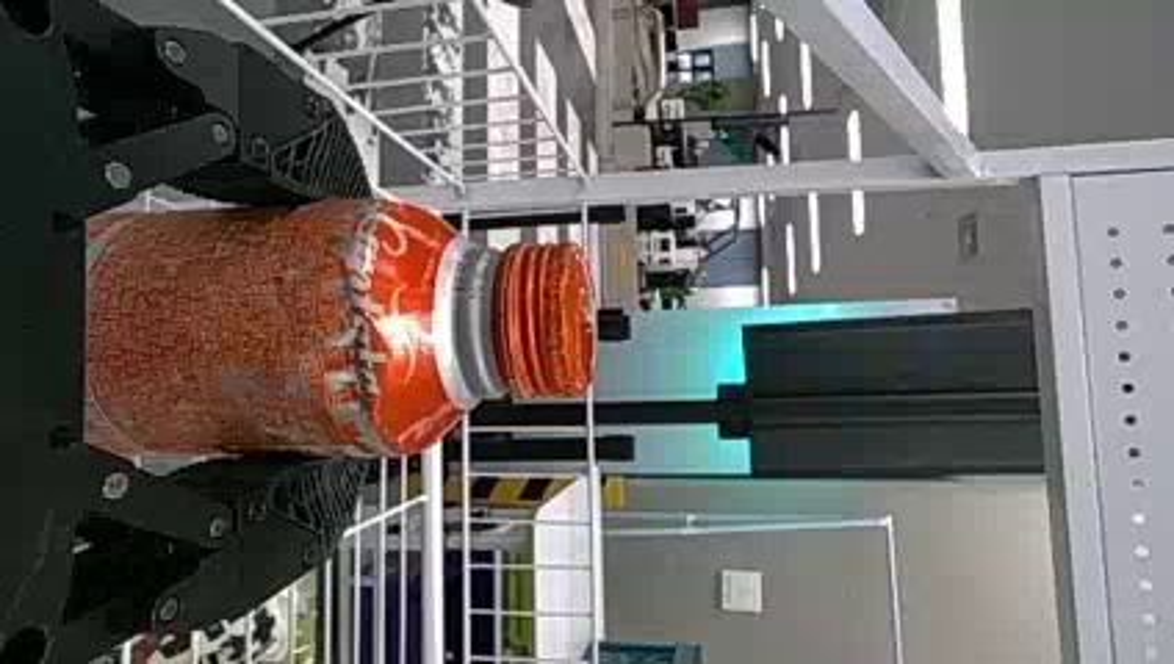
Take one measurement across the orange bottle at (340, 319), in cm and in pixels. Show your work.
Actual size ≈ 5.8 cm
Endpoints: (340, 200), (340, 452)
Apparent size = 452 - 200 = 252 px
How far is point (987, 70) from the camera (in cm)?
333.4
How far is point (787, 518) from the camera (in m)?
1.865
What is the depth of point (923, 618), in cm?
177.0
